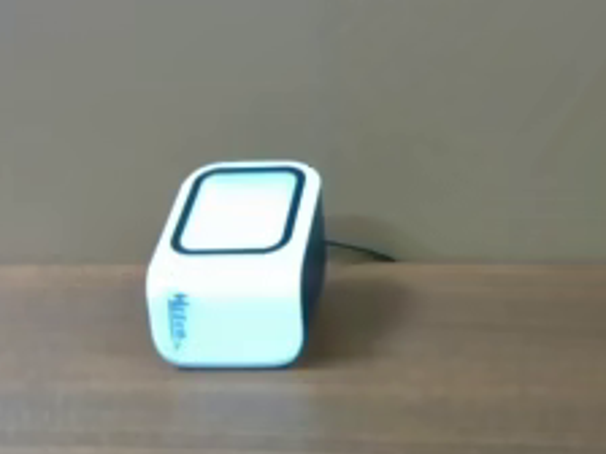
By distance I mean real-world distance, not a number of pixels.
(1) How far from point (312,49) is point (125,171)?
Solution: roughly 16.9 cm
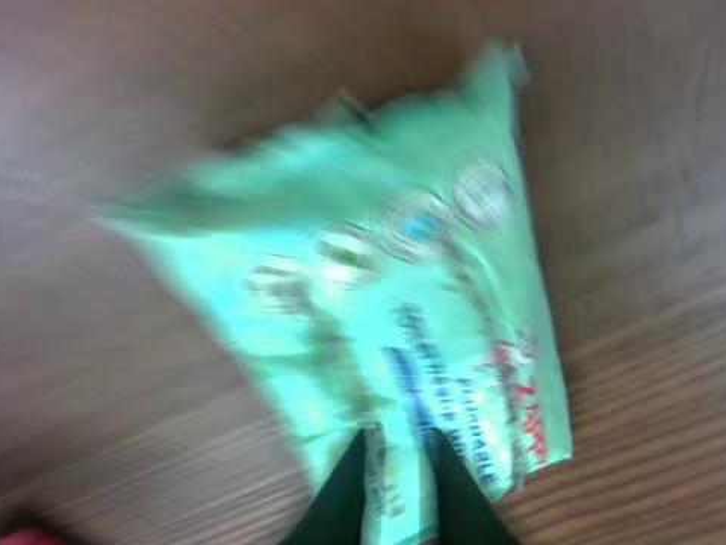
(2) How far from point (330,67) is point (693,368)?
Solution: roughly 13.7 cm
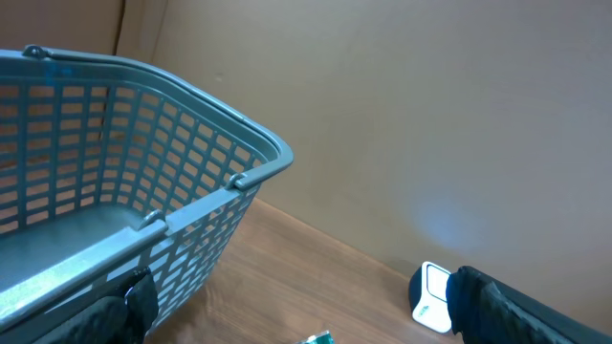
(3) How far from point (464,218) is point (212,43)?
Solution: roughly 72.0 cm
